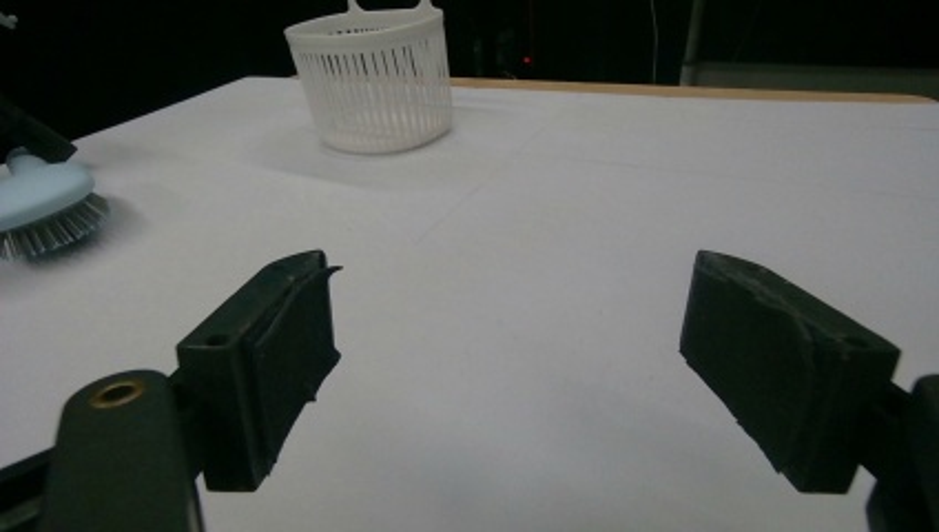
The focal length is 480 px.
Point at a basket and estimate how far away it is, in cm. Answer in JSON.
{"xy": [370, 54], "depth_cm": 34.4}
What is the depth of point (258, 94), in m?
0.602
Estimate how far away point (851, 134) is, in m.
0.335
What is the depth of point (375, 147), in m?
0.388
